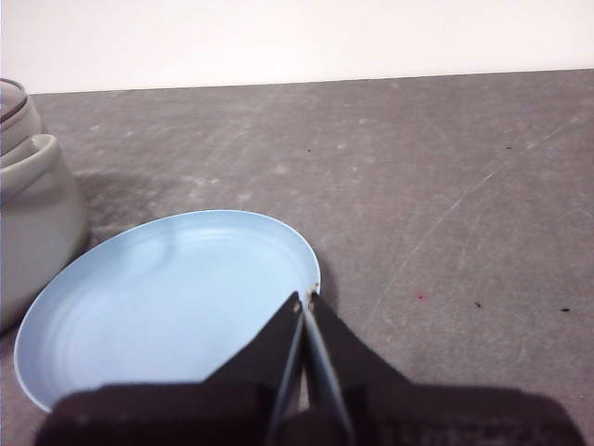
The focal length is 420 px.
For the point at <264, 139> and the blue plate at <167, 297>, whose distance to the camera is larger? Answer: the point at <264, 139>
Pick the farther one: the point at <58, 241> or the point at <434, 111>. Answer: the point at <434, 111>
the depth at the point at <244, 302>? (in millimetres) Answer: around 303 mm
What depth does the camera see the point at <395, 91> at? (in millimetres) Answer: around 655 mm
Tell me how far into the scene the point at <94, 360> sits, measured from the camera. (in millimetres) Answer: around 272 mm
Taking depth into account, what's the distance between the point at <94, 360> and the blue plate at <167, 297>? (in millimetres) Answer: around 63 mm
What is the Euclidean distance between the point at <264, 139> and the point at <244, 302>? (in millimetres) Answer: around 301 mm
